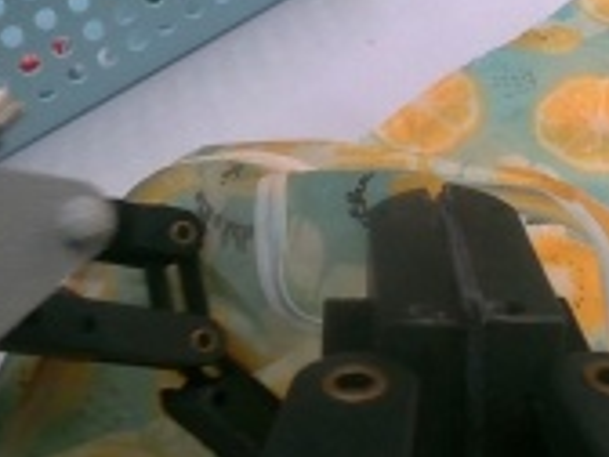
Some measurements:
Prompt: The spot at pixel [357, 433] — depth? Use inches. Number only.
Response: 2.6

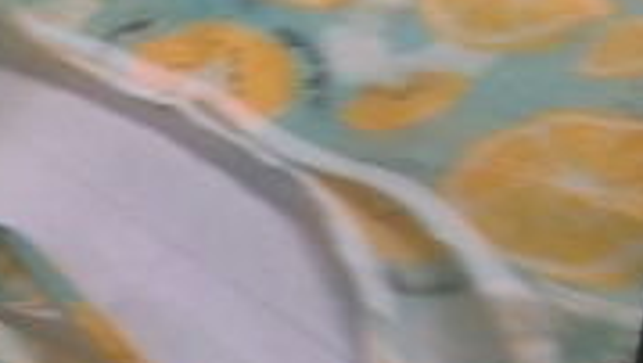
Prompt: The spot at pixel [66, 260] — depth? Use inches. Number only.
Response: 7.1

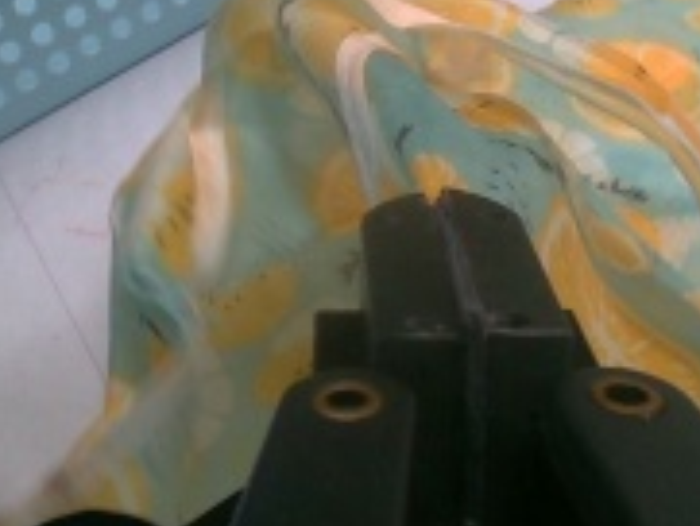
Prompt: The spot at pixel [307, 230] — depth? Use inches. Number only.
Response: 6.6

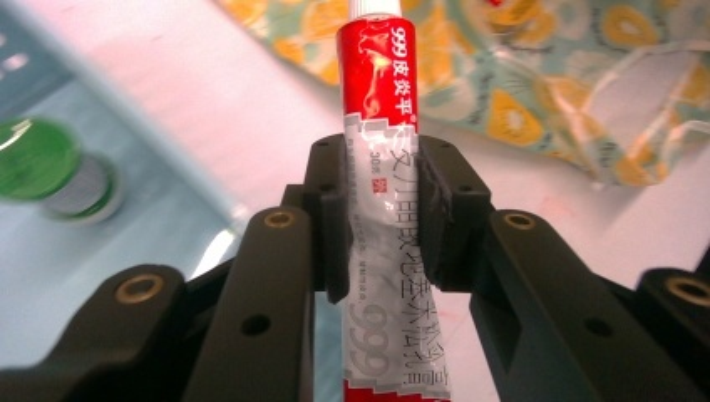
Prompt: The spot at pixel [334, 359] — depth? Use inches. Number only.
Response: 8.1

